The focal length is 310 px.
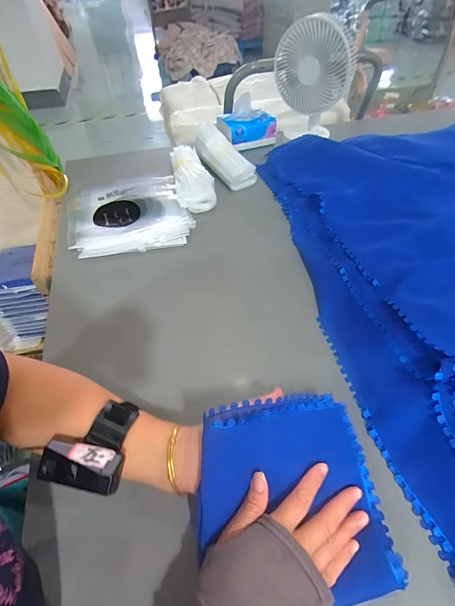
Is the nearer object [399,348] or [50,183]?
[399,348]

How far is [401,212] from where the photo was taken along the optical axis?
1.843ft

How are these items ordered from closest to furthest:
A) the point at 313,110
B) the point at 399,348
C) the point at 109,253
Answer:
1. the point at 399,348
2. the point at 109,253
3. the point at 313,110

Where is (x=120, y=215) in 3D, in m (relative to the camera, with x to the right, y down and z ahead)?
(-0.222, -0.182, 0.644)

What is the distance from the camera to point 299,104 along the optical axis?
0.775 m

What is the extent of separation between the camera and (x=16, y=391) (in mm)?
298

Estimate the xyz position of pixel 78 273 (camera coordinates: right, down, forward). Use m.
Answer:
(-0.274, -0.054, 0.568)

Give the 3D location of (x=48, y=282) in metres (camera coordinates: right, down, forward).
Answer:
(-0.327, -0.037, 0.564)

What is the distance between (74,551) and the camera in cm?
30.5

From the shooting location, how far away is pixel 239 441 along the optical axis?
306mm

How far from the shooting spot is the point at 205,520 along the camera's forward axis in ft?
0.934

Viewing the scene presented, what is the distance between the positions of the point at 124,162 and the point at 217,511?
798 mm

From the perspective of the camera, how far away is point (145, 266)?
0.564m

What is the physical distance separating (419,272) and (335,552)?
1.245ft

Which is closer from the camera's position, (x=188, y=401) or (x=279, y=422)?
(x=279, y=422)

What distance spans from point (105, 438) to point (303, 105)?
0.842 metres

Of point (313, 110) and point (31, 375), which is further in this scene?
point (313, 110)

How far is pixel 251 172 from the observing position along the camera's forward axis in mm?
717

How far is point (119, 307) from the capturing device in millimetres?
510

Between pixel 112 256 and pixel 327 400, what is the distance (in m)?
0.445

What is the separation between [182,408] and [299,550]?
0.203 meters

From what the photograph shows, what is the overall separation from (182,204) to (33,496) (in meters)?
0.531

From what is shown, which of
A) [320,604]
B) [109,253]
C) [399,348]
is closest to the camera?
[320,604]
